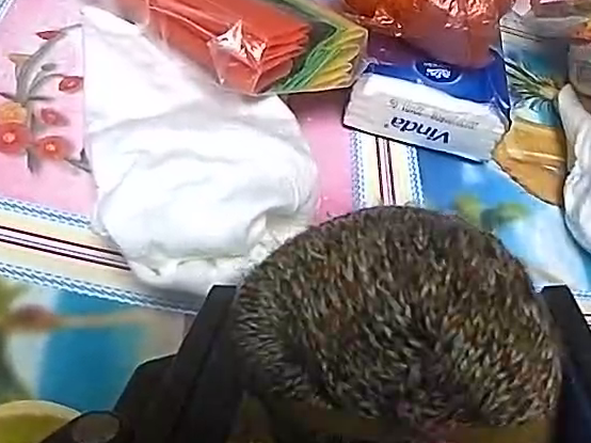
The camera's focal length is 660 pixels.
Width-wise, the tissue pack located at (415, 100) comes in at three centimetres.
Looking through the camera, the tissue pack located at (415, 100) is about twenty-one centimetres away.
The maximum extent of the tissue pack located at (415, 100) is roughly five centimetres.
